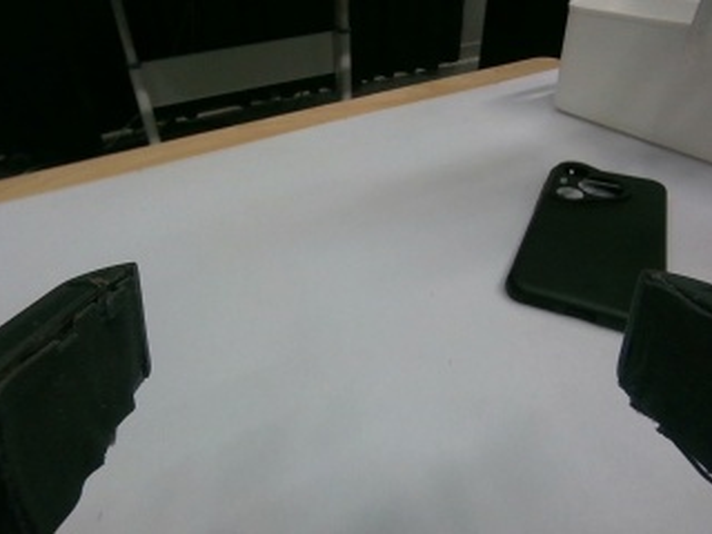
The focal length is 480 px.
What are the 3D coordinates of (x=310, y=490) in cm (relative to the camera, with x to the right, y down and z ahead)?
(-1.7, 8.3, 17.8)

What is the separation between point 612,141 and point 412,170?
0.185 m

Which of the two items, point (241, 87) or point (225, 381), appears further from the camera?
point (241, 87)

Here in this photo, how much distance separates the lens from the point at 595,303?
0.812 feet

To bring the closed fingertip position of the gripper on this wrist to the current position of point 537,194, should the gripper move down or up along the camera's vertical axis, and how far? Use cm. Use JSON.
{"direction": "up", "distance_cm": 5.9}

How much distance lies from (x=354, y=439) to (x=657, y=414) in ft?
0.428

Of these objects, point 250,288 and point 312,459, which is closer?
point 312,459

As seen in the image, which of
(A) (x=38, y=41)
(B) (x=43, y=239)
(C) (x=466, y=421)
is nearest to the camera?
(C) (x=466, y=421)

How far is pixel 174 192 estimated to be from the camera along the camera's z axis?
357 mm

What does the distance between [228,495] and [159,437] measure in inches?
1.63

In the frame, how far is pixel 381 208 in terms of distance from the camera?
338 millimetres

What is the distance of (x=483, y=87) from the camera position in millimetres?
537

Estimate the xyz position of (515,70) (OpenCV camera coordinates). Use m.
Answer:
(0.210, -0.260, 0.643)

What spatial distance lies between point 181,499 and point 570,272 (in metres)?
0.219

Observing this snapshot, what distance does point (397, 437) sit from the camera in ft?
0.645

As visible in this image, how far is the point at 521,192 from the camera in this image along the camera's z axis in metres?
0.354

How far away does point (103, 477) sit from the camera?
0.181 m

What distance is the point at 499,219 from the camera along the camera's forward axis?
325mm

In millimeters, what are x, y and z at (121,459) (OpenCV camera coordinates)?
(-93, 76, 186)

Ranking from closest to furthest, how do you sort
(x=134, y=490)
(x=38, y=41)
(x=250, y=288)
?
(x=134, y=490) < (x=250, y=288) < (x=38, y=41)

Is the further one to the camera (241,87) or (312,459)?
(241,87)

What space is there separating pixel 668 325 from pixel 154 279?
0.258 meters

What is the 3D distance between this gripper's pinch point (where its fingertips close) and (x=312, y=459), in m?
0.105

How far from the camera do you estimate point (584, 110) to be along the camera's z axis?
1.481ft

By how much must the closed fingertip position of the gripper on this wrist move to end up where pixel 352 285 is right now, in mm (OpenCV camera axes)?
(-8, 4, 159)

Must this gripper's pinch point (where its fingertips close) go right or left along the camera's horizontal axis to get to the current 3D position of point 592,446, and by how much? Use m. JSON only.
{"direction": "right", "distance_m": 0.088}

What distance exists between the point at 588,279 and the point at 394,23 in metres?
2.363
